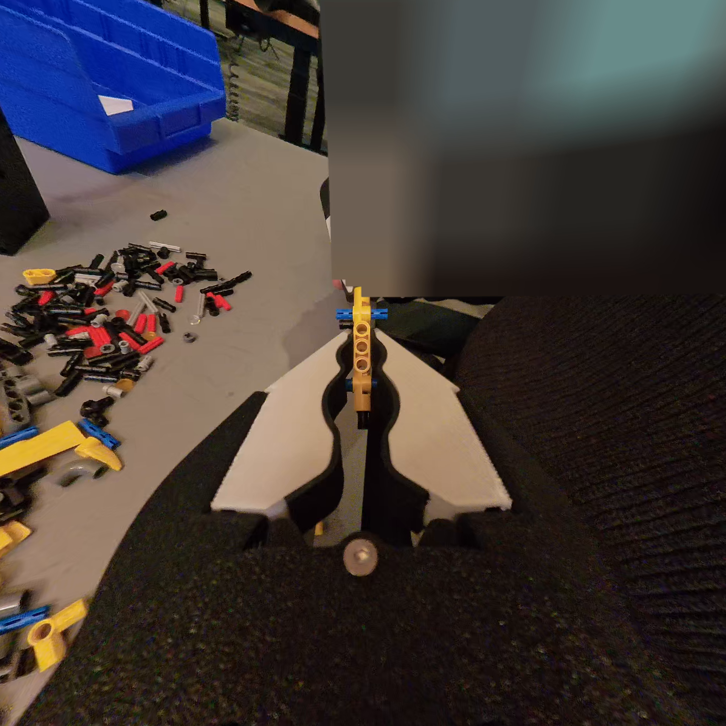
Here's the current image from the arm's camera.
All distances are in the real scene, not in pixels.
- How far apart, point to point, are the spot at x=187, y=105 and the spot at x=185, y=301?
- Straight-line distance, the spot at x=187, y=105 to the spot at x=185, y=301: 266 mm.
- Which is closer to where the photo was taken from, the spot at x=706, y=463 or the spot at x=453, y=344?
- Weighing the spot at x=706, y=463 against the spot at x=453, y=344 for camera distance, the nearer is the spot at x=706, y=463.
- distance camera the spot at x=185, y=301
- From where the picture was taken, the spot at x=185, y=301 is about 238 mm away.
- Please report the distance between the lens and the spot at x=399, y=387.
- The spot at x=399, y=387 appears at a camera distance of 97 mm.
- Depth of the spot at x=187, y=105 from the viewer?
- The spot at x=187, y=105 appears at a camera distance of 339 mm.
- Any idea how far the spot at x=453, y=344 is from the spot at x=238, y=352?
- A straight line from the spot at x=453, y=344 to the spot at x=238, y=352 would be 283 mm long.
- Would the spot at x=404, y=498 be more than 50 mm from the camera in this shot?
- yes
